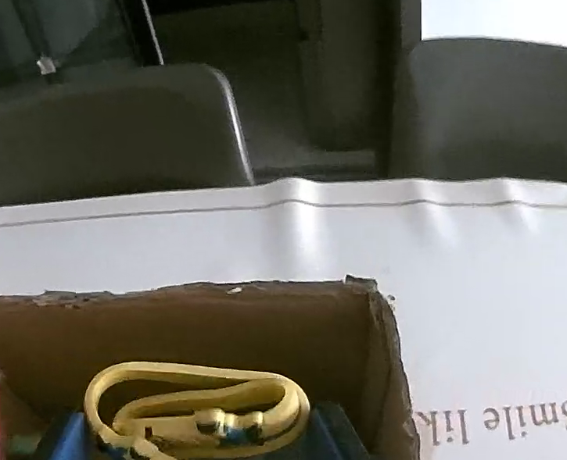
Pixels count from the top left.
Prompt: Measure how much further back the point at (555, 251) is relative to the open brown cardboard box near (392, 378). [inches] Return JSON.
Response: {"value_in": 8.9}

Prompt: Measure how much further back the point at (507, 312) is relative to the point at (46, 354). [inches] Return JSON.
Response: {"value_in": 5.0}

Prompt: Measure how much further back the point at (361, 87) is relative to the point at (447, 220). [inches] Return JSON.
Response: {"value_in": 44.1}

